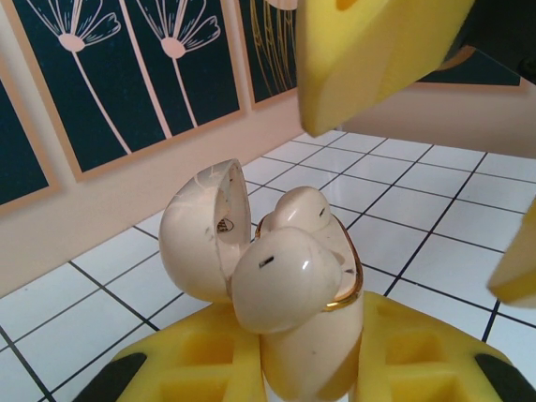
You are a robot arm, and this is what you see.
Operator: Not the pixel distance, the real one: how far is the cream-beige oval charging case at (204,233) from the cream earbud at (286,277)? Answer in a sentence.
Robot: That's roughly 2.4 cm.
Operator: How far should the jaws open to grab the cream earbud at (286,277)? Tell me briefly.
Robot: Maybe 2.1 cm.
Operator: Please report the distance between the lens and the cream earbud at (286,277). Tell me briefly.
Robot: Maybe 6.5 cm.
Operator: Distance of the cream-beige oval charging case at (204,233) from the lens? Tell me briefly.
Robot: Somewhere near 8.0 cm.
